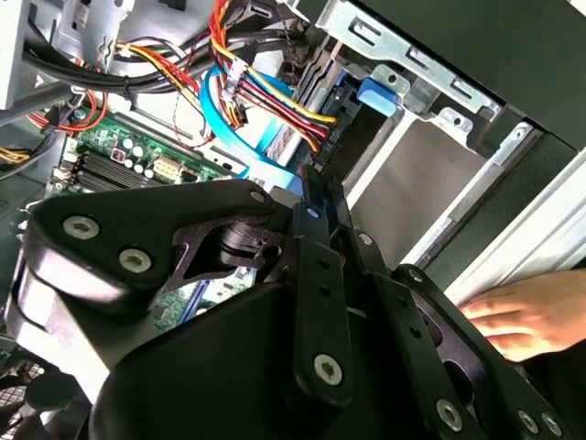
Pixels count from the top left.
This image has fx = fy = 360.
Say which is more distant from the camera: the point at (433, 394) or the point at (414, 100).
point at (414, 100)
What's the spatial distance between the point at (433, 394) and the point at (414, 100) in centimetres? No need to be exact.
13
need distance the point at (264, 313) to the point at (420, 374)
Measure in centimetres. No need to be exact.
3
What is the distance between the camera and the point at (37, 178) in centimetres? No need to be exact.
33
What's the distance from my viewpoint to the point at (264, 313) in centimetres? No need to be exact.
8
